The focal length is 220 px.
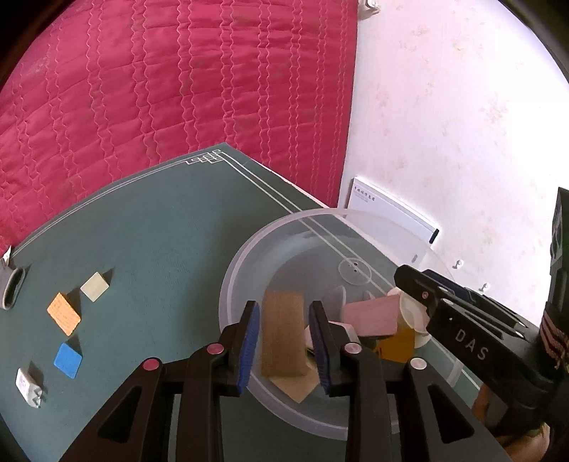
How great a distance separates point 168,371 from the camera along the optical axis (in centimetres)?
6.5

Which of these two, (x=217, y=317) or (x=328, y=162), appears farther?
(x=328, y=162)

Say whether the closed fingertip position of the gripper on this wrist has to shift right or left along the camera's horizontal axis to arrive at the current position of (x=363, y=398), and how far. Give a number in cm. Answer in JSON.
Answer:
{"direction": "right", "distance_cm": 2.3}

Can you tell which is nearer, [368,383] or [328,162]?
[368,383]

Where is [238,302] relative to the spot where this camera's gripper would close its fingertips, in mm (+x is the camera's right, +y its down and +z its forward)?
(-36, 6, 31)

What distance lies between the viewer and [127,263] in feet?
0.707

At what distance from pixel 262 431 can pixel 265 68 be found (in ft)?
2.160

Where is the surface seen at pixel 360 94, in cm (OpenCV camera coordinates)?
(27.3, -56.8, 61.9)

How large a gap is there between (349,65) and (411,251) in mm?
710

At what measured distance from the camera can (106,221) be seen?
0.265 m

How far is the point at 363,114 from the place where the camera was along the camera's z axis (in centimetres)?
66.2

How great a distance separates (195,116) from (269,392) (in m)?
0.526

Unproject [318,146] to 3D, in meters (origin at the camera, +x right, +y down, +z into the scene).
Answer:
(0.112, -0.351, 0.683)

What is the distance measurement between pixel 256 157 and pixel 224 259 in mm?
431

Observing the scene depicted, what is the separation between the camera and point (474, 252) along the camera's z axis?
0.548m

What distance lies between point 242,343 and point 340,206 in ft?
3.224

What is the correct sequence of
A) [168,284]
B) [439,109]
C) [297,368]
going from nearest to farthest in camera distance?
1. [297,368]
2. [168,284]
3. [439,109]

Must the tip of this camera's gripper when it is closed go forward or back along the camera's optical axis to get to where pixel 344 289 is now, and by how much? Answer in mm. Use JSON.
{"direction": "forward", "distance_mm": 75}

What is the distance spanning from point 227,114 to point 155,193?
0.903 ft

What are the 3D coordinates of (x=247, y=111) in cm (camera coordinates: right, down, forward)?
(-9.8, -35.1, 47.2)

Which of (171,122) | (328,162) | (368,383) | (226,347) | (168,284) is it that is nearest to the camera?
(368,383)

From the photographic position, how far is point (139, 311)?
0.576ft

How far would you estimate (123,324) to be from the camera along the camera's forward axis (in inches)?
6.39

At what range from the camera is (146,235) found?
249 mm

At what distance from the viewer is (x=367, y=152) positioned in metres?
0.741

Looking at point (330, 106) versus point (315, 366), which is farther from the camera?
point (330, 106)

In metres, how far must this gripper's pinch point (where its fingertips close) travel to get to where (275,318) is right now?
0.027
